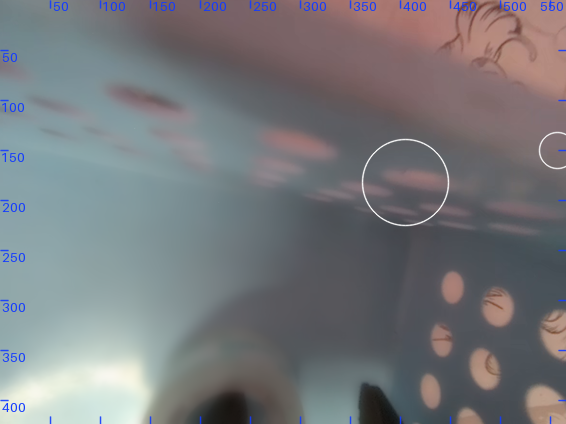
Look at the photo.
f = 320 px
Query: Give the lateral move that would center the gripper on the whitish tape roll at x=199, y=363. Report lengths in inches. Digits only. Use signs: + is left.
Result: 1.1
